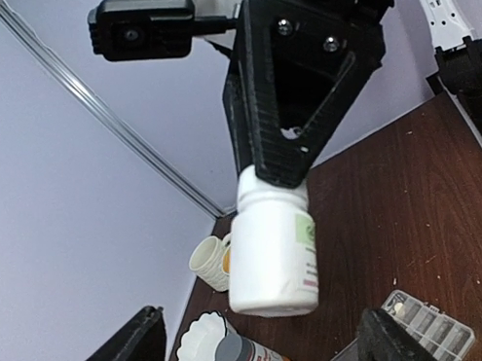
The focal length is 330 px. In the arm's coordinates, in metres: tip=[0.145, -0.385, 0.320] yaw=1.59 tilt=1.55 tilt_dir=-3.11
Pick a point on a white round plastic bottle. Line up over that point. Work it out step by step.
White round plastic bottle: at (273, 278)
Spot straight below the gripper: (262, 326)
Gap right in the image ≈ 0.014 m
Gap up in the image ≈ 0.006 m
Image right, in the arm's axes = (cos(yaw), sin(yaw)) = (cos(1.59), sin(1.59)) = (-0.019, 1.000)
Image up, in the arm's axes = (-sin(yaw), cos(yaw)) = (-1.000, -0.019)
Move = gap right · image right + gap up · image up = 0.014 · (-0.019, 1.000) + 0.006 · (-1.000, -0.019) = (-0.006, 0.014) m
Target = tip + move = (0.145, -0.385) + (-0.006, 0.014) = (0.139, -0.371) m
Distance to move = √((-0.006)² + 0.014²) = 0.015 m
Lined up already (within 0.02 m)? 0.015 < 0.02, so yes
